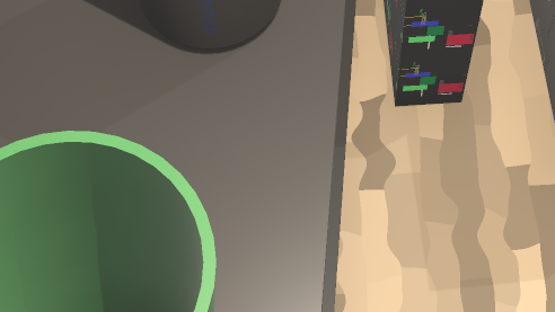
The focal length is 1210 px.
**Out of the cup at pixel (68,285) and the point at (437,20), which is closer in?
A) the point at (437,20)
B) the cup at pixel (68,285)**
B) the cup at pixel (68,285)

**How far into the scene is the point at (99,144), counting from the camera?
A) 7.5cm
B) 30.1cm
C) 60.1cm
D) 15.1cm**
B) 30.1cm

**what's the gap in depth from the point at (94,253) to the point at (38,62)
A) 8.4cm
B) 18.3cm**
A) 8.4cm

**How far away does the point at (117,176) sit from the point where this was shot?
A) 9.6cm
B) 31.3cm
C) 17.3cm**
B) 31.3cm

**Which is nearer to us in this shot, the point at (12,216) or the point at (341,107)?
A) the point at (12,216)
B) the point at (341,107)**
A) the point at (12,216)

